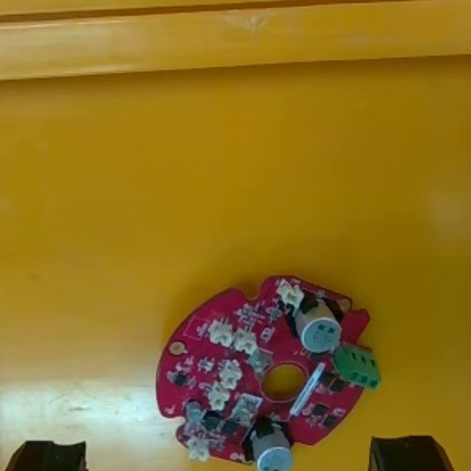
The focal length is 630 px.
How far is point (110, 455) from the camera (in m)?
0.279
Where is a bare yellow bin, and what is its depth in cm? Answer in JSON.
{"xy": [123, 10], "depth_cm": 16.4}
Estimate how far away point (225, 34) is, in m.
0.166
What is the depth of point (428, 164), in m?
0.246
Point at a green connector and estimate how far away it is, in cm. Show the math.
Pixel: (358, 366)
Edges: (334, 366), (376, 366)
Size in the image = 376 - 334 = 42 px
Physical size ≈ 1.7 cm
Distance from the camera = focal length · physical size / size in the image = 630 · 1.7 / 42 = 25.5 cm
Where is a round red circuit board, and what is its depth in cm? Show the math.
Pixel: (220, 369)
Edges: (157, 397), (355, 343)
Size in the image = √((355 - 157)² + (397 - 343)²) = 205 px
Physical size ≈ 8.5 cm
Distance from the camera = focal length · physical size / size in the image = 630 · 8.5 / 205 = 26.1 cm
